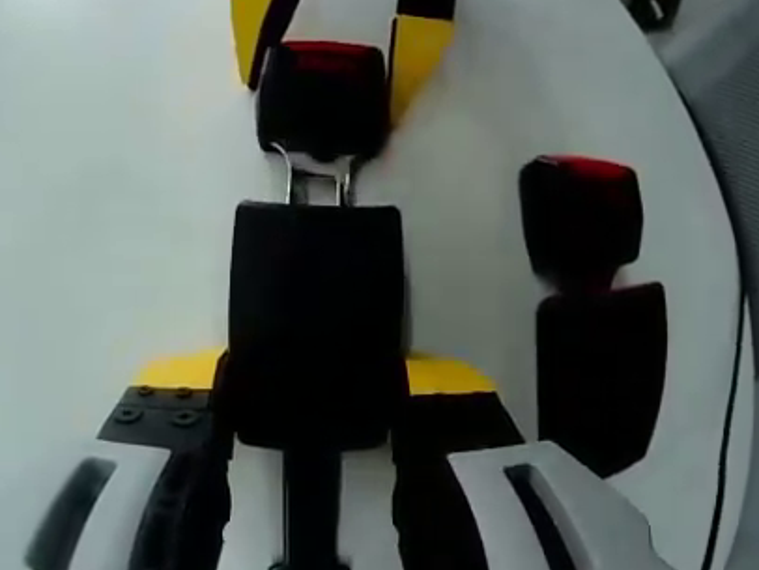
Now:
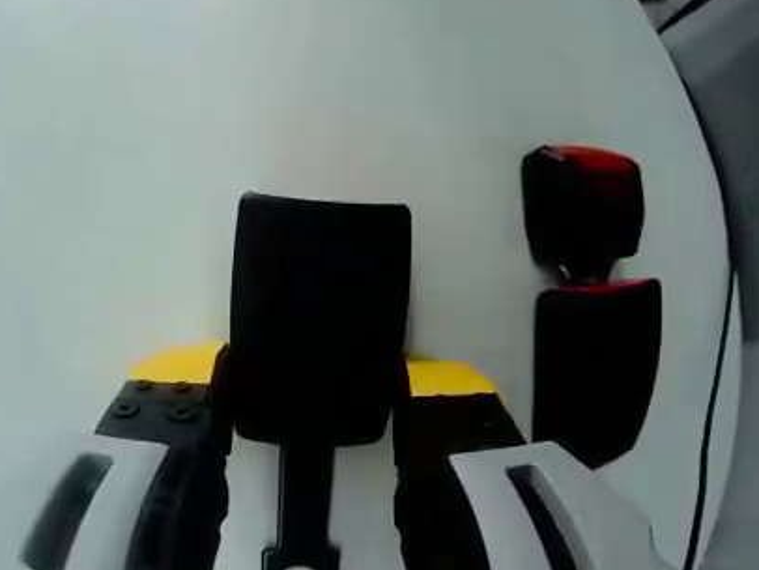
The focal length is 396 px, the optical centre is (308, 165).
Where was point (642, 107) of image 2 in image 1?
[639, 119]
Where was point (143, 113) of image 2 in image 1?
[153, 132]
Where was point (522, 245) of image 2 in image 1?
[522, 255]
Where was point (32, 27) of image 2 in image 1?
[49, 51]
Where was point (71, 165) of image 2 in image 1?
[84, 180]
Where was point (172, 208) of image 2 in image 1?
[180, 221]
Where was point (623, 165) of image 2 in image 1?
[619, 172]
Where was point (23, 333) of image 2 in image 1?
[29, 340]
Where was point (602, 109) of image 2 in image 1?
[599, 122]
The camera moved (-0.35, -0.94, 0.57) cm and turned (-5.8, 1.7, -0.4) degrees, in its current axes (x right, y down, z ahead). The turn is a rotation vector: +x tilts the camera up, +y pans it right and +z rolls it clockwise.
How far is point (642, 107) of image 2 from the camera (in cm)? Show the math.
Match in image 1: (639, 119)
Lens distortion: too large to triangulate
Depth ≈ 16.5 cm
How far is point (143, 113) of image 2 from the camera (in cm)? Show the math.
Match in image 1: (153, 132)
Lens distortion: too large to triangulate
Depth ≈ 15.5 cm
